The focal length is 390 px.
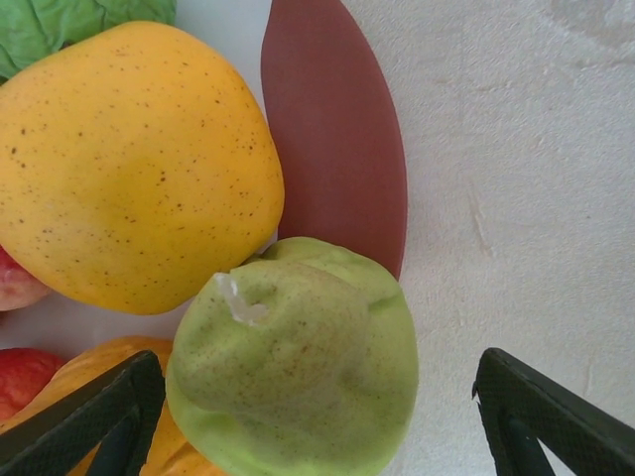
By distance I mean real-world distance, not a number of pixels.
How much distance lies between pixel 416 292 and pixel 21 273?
0.449ft

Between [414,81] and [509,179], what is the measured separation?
5.0cm

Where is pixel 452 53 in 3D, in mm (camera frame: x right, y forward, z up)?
(51, 140, 67)

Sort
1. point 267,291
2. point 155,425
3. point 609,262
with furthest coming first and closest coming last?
1. point 609,262
2. point 155,425
3. point 267,291

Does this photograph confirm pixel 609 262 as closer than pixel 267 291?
No

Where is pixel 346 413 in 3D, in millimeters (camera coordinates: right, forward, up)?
(7, 86, -40)

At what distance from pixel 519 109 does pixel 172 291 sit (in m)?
0.130

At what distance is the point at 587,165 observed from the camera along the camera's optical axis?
0.132 m

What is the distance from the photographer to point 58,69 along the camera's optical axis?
8.3 cm

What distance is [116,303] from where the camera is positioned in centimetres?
9.6

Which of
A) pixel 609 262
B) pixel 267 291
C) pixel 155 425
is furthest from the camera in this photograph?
pixel 609 262

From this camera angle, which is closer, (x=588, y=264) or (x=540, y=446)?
(x=540, y=446)

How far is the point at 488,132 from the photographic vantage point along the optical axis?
0.454ft

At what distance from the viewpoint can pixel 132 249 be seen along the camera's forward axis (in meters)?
0.086

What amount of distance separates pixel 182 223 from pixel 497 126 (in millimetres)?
114

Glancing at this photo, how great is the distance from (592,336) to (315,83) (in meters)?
0.134

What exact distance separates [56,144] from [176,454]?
0.088 metres

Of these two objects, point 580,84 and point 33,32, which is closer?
point 33,32

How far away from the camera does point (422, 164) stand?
0.470 feet

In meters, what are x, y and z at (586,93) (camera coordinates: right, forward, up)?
(0.094, 0.132, 0.049)

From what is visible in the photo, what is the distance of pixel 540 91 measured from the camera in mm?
135

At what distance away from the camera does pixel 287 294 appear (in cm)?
6.8

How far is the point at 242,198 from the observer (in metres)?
0.097
